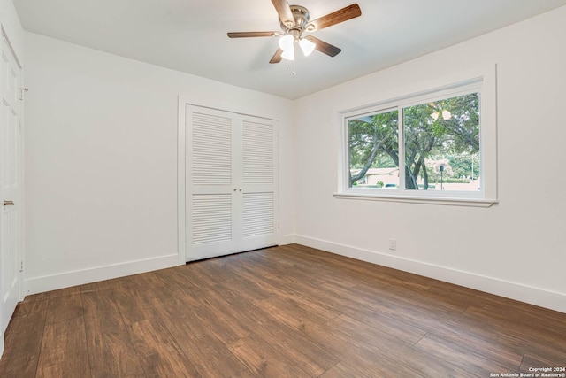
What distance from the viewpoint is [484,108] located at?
2492 mm

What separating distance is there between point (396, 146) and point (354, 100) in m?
0.84

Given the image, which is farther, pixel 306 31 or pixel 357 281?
pixel 357 281

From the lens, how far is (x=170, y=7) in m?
2.10

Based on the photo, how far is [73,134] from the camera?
2645 mm

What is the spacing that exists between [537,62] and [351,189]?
222cm

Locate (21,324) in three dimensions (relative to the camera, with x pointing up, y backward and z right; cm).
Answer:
(-97, -192, -187)

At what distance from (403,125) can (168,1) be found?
8.79ft

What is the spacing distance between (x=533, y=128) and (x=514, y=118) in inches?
6.6

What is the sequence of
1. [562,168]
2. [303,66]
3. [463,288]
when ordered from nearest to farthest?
[562,168] → [463,288] → [303,66]

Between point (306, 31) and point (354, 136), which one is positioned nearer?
point (306, 31)

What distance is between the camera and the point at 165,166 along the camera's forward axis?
321cm

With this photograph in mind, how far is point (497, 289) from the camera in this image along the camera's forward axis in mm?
2400

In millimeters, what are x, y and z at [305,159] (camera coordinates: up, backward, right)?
(470, -4312, 363)

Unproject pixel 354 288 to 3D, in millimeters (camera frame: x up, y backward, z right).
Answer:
(-951, -2574, 684)

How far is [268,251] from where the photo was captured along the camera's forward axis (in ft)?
12.9

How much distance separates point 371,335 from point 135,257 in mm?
2553

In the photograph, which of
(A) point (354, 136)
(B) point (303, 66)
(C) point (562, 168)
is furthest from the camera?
(A) point (354, 136)

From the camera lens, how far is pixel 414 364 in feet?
4.91

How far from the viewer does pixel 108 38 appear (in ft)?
8.35

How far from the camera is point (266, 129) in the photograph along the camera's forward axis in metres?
4.17

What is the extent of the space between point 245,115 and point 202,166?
1015 millimetres

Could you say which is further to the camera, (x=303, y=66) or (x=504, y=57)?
(x=303, y=66)
